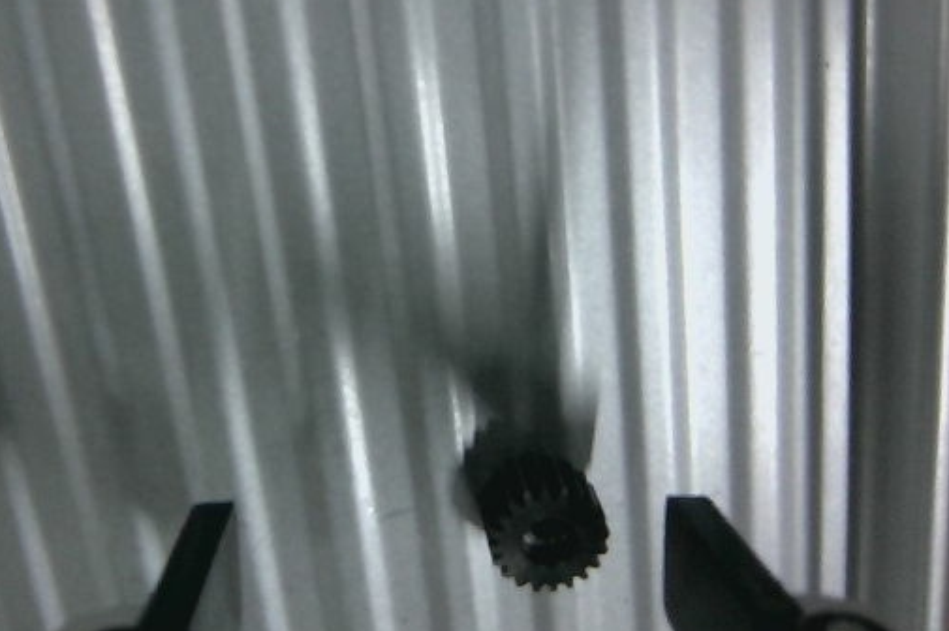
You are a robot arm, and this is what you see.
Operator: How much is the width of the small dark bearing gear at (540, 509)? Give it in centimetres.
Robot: About 2.0 centimetres, judging by the image.
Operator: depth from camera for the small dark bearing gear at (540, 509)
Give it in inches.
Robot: 5.9 inches from the camera.
